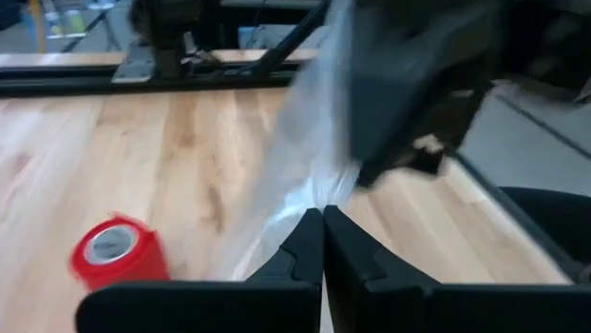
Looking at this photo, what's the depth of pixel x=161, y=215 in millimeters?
300mm
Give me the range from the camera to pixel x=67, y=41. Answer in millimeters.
2804mm
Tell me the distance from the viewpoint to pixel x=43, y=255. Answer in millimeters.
257mm
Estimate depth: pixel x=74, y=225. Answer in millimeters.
283mm
